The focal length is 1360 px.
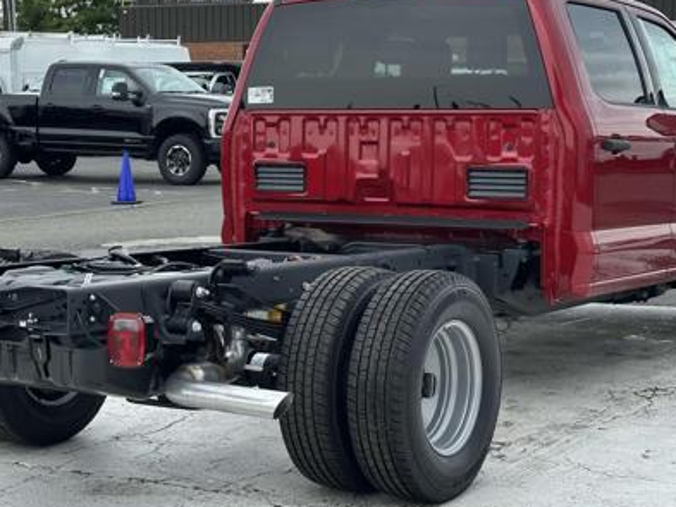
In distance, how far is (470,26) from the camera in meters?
6.51

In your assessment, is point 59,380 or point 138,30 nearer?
point 59,380

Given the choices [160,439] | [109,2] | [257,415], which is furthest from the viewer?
[109,2]

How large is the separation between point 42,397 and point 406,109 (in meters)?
2.20

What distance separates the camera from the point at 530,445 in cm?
603

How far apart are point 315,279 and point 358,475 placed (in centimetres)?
87

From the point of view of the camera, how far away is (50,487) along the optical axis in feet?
17.9

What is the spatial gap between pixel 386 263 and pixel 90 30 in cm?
7162

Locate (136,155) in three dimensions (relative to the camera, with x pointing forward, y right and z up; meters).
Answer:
(21.87, -3.27, 1.59)

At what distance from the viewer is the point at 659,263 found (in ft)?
23.4

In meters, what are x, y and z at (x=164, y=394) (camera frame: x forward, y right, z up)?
(4.97, -0.64, -0.52)

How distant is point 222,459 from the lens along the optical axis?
584cm

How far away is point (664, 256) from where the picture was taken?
23.6 ft

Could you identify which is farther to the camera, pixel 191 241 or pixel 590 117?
pixel 191 241

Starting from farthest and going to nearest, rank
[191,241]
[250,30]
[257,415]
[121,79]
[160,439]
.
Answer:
[250,30] → [121,79] → [191,241] → [160,439] → [257,415]

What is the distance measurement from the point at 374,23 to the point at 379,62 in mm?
214

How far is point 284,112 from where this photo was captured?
692 cm

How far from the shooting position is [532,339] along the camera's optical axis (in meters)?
8.54

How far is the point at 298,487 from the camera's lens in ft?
17.7

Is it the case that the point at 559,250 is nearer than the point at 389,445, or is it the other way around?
the point at 389,445

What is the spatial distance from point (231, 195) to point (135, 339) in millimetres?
2684

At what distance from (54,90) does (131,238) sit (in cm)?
929

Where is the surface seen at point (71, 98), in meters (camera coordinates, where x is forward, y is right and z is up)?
(22.30, -4.42, 2.57)
